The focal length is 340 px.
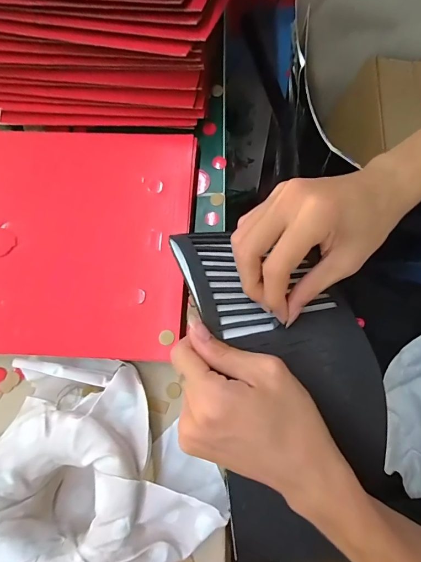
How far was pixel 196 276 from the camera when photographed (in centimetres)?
24.4

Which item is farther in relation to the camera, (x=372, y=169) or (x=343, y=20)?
(x=343, y=20)

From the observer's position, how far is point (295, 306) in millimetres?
232

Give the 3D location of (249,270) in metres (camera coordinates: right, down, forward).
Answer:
(0.027, -0.006, 0.225)

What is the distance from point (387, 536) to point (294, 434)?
0.092 metres

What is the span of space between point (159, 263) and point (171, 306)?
0.044 meters

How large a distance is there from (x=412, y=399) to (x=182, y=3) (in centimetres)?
43.4

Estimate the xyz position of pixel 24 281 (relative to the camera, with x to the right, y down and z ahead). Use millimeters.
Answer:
(-169, 3, 336)

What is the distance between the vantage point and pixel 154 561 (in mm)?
253

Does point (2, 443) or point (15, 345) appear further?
point (15, 345)

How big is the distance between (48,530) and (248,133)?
1045 mm

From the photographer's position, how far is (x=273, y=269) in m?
0.208

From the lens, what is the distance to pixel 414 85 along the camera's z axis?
451 millimetres

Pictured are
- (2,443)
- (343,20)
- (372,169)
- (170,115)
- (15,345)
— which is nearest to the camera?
(372,169)

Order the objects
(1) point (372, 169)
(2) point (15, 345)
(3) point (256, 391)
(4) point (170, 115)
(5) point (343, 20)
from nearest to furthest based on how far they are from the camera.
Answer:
1. (3) point (256, 391)
2. (1) point (372, 169)
3. (2) point (15, 345)
4. (4) point (170, 115)
5. (5) point (343, 20)

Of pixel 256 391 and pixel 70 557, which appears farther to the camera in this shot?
pixel 70 557

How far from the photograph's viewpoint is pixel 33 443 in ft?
0.828

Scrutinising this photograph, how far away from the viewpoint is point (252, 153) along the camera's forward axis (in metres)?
1.040

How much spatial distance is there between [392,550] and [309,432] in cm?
9.2

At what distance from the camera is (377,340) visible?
410 millimetres

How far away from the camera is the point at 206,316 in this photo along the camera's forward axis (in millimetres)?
228

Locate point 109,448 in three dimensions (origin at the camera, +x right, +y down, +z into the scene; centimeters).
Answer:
(-7.0, 12.2, 24.8)

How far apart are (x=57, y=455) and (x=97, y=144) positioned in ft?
0.930
